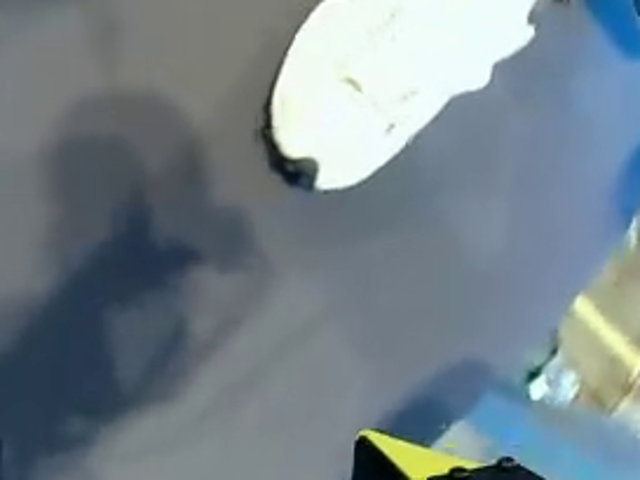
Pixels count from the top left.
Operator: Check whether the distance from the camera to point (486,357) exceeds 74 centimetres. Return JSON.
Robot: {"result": false}
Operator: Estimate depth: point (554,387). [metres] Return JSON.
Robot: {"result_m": 1.146}
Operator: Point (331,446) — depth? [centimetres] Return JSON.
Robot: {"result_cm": 41.3}
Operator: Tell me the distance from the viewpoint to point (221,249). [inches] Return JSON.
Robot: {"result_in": 13.7}
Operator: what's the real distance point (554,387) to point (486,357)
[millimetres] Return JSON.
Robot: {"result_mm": 852}
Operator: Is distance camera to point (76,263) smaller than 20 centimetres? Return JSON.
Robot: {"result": false}
